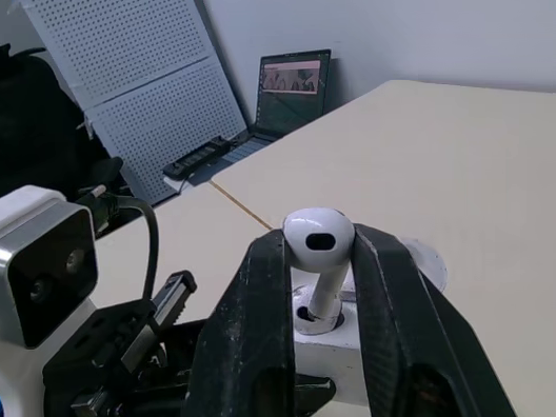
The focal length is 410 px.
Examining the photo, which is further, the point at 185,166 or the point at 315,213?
the point at 185,166

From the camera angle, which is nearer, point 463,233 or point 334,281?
point 334,281

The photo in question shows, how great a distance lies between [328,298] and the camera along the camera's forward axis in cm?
10.7

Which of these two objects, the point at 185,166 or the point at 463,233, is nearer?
the point at 463,233

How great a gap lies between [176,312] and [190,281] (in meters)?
0.017

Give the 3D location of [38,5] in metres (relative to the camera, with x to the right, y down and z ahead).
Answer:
(-0.732, -0.619, 1.236)

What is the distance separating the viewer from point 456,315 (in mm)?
68

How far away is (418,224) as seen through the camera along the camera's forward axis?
400 mm

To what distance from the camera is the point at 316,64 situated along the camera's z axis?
0.981 m

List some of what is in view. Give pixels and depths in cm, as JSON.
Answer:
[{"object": "white earbud", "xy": [318, 235], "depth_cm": 9.5}]

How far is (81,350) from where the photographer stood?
15.3 centimetres

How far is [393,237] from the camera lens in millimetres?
89

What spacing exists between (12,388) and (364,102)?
27.59 inches

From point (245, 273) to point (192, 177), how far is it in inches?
46.49

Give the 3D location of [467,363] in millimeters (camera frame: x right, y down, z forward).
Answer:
(29, 23, 61)

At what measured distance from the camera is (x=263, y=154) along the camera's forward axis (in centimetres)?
70.8

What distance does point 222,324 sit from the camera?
69mm
